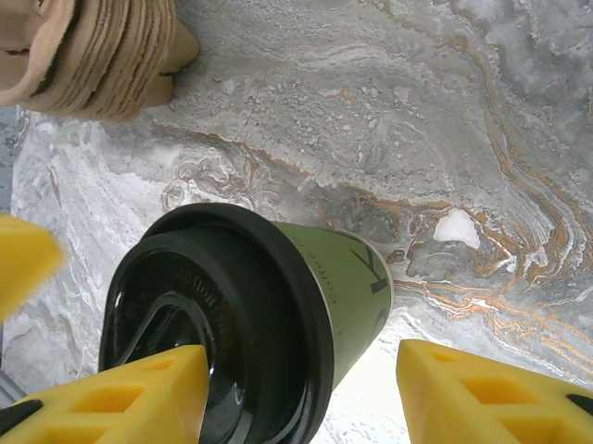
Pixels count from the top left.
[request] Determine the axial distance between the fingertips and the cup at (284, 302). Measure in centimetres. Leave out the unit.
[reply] 1.1
